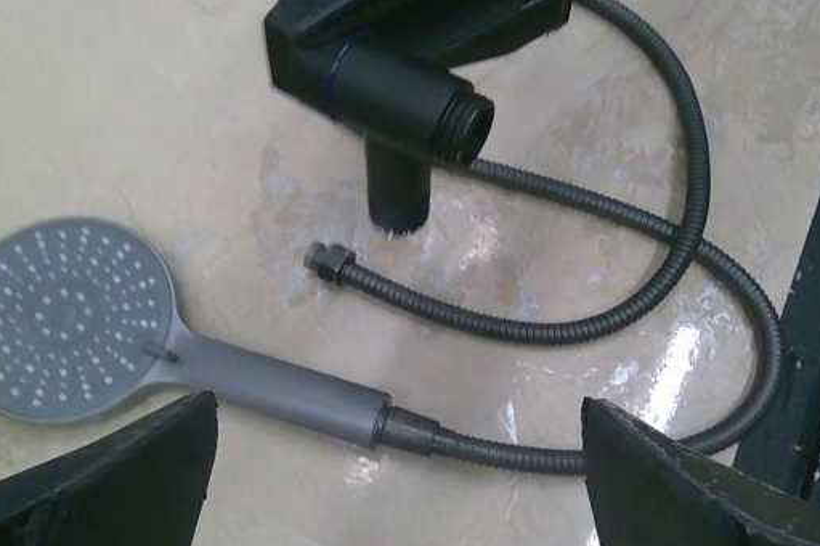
gripper aperture needed for the silver-grey handle? Tell me briefly.
Around 3cm across.

What is the distance between the camera and the thin dark hose near (686, 241)? Tell me briefly.
36cm from the camera.

dist the thin dark hose near (686, 241) to the silver-grey handle near (329, 405)? Tell me briefly.
Roughly 22cm.

Give the depth of the silver-grey handle relative to the camera. Tell me briefly.
32cm from the camera.

